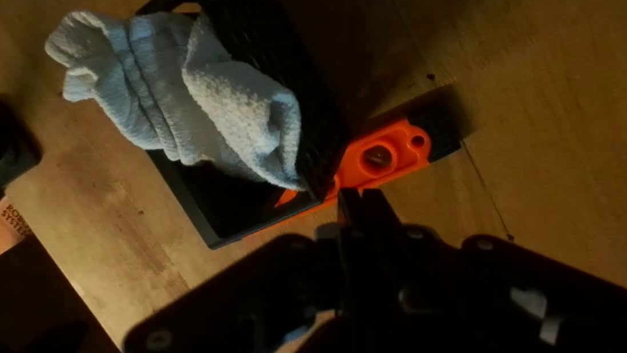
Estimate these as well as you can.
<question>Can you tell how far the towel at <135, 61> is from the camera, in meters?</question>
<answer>About 0.212 meters.</answer>
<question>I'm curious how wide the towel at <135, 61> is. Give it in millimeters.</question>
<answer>About 71 millimeters.</answer>
